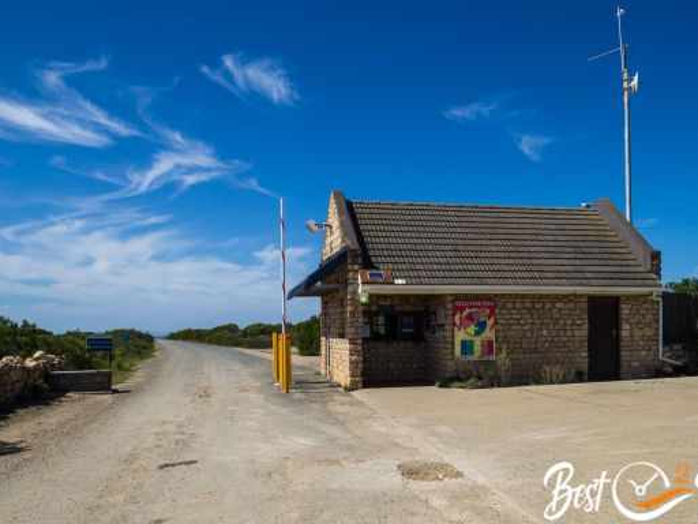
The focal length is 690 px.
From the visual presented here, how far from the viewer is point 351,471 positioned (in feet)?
25.7

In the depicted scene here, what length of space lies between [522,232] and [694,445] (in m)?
11.1

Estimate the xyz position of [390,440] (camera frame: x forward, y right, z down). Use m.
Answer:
(9.87, 0.60, 2.56)

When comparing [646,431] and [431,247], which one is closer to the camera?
[646,431]

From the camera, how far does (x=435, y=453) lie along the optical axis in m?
8.78

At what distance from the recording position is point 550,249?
60.9 feet

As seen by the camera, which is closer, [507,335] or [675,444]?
[675,444]

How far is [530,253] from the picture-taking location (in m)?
18.2

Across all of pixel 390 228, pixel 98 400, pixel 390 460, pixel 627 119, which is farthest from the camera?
pixel 627 119

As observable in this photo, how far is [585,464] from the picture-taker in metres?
7.70

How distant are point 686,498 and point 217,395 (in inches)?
468

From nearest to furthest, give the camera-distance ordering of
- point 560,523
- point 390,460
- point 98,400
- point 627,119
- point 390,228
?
point 560,523 < point 390,460 < point 98,400 < point 390,228 < point 627,119

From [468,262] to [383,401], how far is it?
4.95m

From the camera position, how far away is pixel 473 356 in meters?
16.5

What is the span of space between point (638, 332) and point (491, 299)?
423 cm

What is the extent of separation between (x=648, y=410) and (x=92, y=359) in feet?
65.4

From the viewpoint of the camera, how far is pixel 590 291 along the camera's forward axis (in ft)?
56.1

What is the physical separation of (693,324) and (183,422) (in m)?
13.8

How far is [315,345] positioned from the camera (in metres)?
35.1

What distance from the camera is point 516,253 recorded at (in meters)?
18.1

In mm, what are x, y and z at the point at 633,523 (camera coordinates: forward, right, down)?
(5662, 2371, 2177)

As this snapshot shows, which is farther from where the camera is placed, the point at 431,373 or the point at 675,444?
the point at 431,373

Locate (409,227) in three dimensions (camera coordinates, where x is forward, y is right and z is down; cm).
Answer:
(1869, 166, -95)
